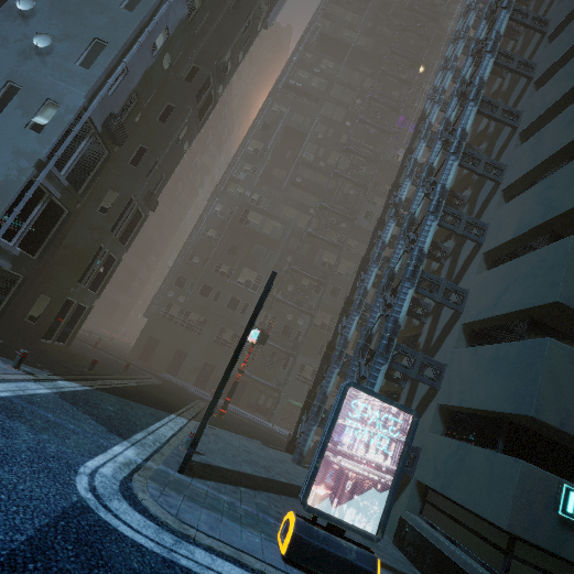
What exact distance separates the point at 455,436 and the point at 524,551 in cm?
356

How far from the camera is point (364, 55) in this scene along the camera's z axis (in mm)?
46739

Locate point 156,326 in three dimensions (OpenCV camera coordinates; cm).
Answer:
(-1290, 392, 3420)

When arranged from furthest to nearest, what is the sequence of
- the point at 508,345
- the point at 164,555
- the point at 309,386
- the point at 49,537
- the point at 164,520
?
the point at 309,386 → the point at 508,345 → the point at 164,520 → the point at 164,555 → the point at 49,537

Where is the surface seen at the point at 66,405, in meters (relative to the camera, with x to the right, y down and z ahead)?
(-5.94, 3.20, 9.20)

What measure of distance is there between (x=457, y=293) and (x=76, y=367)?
52.3 feet

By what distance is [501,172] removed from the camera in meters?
15.3

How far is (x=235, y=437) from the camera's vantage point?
1617cm

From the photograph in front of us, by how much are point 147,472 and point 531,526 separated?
8.30 metres

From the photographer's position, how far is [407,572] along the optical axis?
890cm

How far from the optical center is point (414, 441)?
1250 cm

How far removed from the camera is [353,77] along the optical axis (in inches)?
1776

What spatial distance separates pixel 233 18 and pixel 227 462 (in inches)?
941

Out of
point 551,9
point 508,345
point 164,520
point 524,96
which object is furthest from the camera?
point 551,9

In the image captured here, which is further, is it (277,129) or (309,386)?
(277,129)

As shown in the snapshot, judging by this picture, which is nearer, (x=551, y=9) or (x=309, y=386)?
(x=551, y=9)

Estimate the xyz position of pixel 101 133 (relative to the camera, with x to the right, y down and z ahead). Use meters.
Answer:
(-7.21, -5.94, 13.36)

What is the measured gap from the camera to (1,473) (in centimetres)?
482

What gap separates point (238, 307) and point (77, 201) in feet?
70.4

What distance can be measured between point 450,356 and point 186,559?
10741 millimetres

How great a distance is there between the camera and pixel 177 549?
16.7 feet

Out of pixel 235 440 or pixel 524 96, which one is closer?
pixel 235 440

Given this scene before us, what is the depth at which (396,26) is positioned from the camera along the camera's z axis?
48.0 metres
